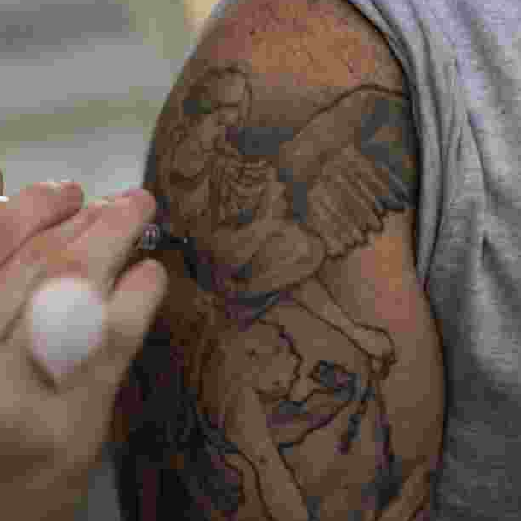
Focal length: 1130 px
3.9 centimeters wide hole, the white cotton ball pass or not
Answer yes or no. yes
camera to the white cotton ball distance pls
In centimetres, please. A rough figure will do. about 38 centimeters
